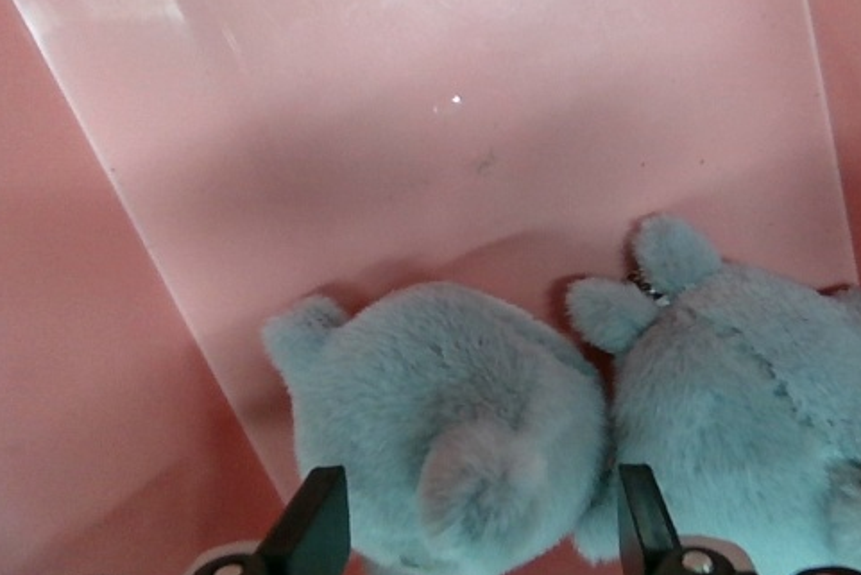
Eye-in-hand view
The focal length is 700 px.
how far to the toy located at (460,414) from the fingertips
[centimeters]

My estimate: 2.1 cm.

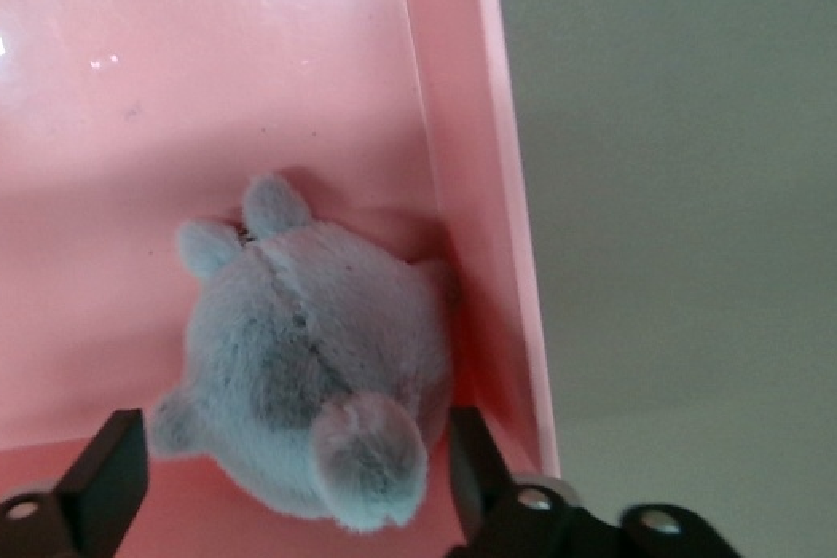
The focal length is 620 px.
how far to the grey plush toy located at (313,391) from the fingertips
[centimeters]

My estimate: 1.1 cm.

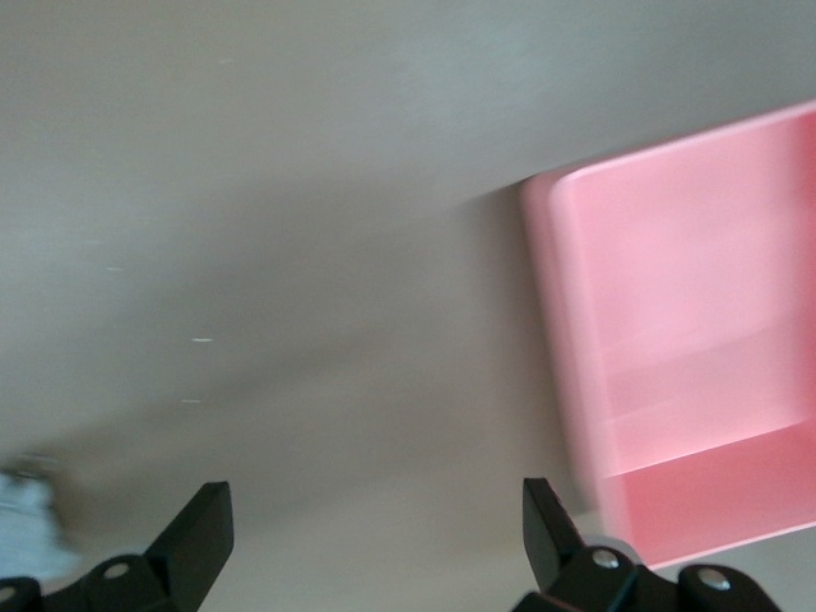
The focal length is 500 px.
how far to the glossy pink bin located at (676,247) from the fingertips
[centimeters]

My estimate: 36.1 cm.

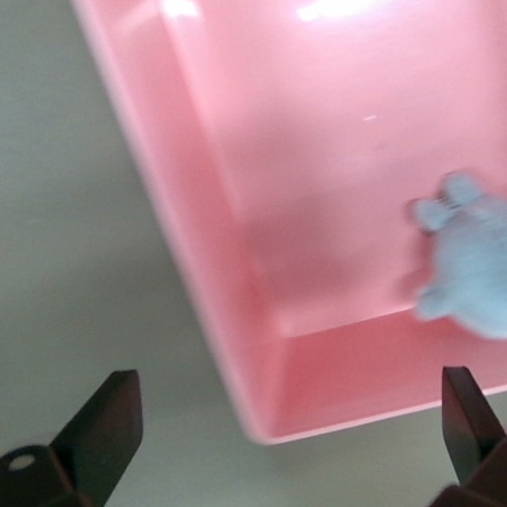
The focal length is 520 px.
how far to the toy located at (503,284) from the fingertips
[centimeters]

My estimate: 18.9 cm.

